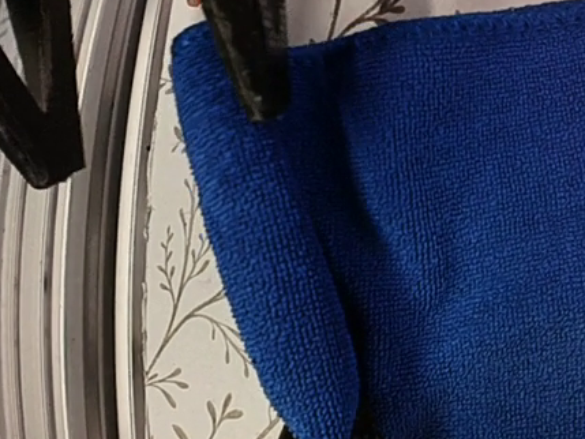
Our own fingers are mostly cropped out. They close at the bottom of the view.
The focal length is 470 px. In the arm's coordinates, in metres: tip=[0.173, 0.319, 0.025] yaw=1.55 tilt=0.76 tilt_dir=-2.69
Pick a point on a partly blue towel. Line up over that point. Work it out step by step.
Partly blue towel: pixel (491, 224)
Where the gripper would land: (347, 413)
Offset right in the picture: about 0.035 m
Offset up in the picture: about 0.043 m
Picture right, in the arm's axes = (cos(yaw), sin(yaw)) = (cos(1.55), sin(1.55)) = (0.021, 1.000)
Picture up, in the arm's axes = (-sin(yaw), cos(yaw)) = (-1.000, 0.021)
Move = offset right * picture right + offset up * picture up = 0.035 * (0.021, 1.000) + 0.043 * (-1.000, 0.021) = (-0.042, 0.036) m
New position = tip + move = (0.173, 0.319) + (-0.042, 0.036) = (0.131, 0.355) m
Distance to move = sqrt((-0.042)^2 + 0.036^2) = 0.055 m
Lined up before the move (within 0.02 m)? 0.055 >= 0.02, so no
